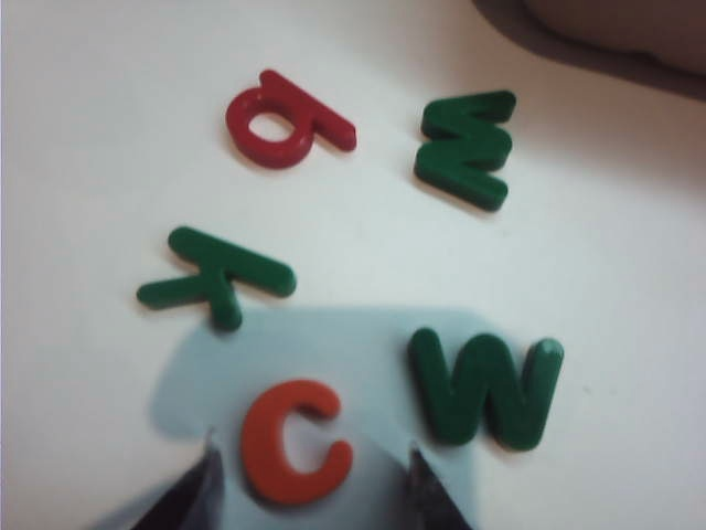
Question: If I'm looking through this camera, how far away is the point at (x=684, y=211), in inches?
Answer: About 5.0 in.

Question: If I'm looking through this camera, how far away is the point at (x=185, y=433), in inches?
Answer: About 4.3 in.

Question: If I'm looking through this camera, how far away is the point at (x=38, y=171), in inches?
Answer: About 5.2 in.

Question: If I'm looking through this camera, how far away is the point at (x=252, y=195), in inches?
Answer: About 5.1 in.

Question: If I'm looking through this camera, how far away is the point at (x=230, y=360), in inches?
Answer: About 4.5 in.

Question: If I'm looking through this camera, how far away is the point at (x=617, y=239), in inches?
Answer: About 4.9 in.

